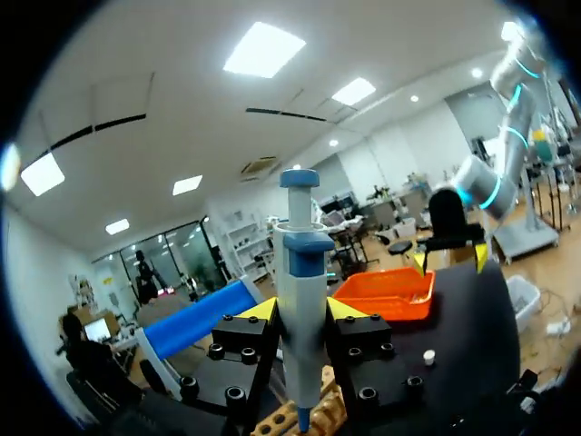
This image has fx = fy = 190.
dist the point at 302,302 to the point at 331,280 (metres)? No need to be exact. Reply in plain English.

roughly 2.8 m

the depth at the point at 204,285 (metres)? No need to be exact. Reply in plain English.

Approximately 5.3 m.

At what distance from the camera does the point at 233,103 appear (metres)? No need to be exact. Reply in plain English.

Approximately 1.8 m.

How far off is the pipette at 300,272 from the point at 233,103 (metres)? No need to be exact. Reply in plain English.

Somewhere around 2.4 m.

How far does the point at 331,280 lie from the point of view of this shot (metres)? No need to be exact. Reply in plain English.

Somewhere near 2.8 m.

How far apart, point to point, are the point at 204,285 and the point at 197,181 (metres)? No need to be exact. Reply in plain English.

The distance is about 3.5 m.

